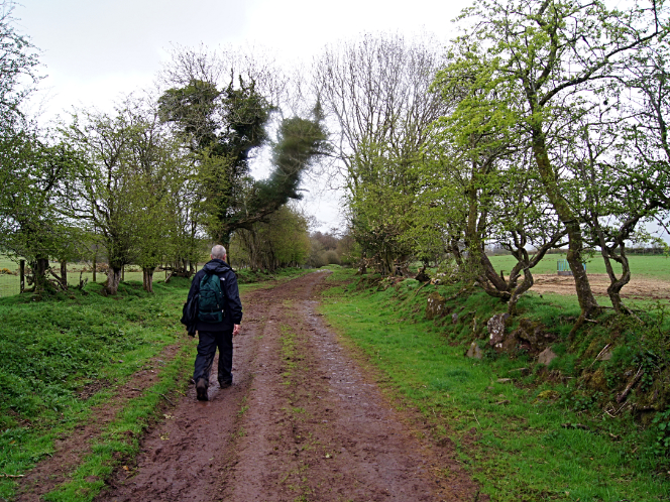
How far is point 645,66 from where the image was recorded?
6530mm

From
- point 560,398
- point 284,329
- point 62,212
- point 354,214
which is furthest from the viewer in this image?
point 354,214

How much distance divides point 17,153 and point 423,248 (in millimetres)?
11509

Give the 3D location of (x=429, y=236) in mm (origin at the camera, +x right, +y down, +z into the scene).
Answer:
(2753, -428, 12190)

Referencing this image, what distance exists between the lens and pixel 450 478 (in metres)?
4.39

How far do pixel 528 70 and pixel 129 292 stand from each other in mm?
20082

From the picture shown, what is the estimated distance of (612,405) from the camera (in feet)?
18.7

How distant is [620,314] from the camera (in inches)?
261

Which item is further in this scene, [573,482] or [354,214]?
[354,214]

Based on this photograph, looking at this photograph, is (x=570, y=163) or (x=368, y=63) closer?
(x=570, y=163)

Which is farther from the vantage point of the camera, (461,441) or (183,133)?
(183,133)

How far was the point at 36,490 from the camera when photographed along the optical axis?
3954 mm

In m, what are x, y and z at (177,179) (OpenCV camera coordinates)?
(-9.04, -4.08, 24.45)

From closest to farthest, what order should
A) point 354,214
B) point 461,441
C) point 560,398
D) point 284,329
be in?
point 461,441
point 560,398
point 284,329
point 354,214

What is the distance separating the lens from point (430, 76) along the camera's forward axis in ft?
87.0

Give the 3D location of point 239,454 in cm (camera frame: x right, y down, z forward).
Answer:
(-108, 230, 481)

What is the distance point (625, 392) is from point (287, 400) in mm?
4792

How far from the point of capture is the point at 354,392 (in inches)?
281

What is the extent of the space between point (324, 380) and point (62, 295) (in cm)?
1398

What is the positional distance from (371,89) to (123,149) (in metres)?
15.8

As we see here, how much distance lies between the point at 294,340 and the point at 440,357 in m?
3.87

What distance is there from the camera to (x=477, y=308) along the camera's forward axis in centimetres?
1108

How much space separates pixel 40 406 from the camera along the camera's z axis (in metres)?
5.84
